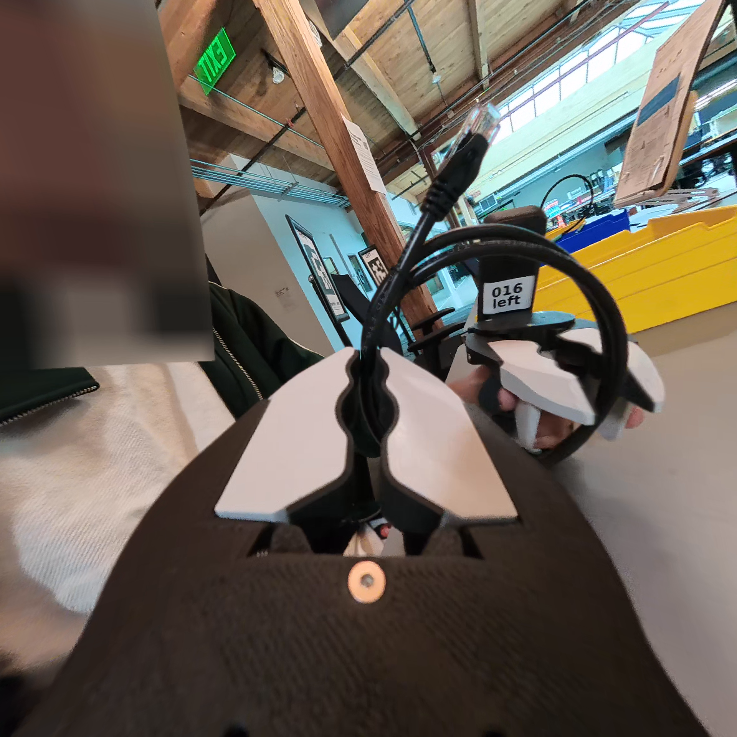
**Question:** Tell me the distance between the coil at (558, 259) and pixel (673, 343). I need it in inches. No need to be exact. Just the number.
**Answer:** 13

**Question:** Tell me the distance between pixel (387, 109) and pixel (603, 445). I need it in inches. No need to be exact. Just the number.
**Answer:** 235

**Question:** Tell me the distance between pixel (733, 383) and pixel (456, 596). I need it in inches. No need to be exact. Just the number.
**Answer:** 13

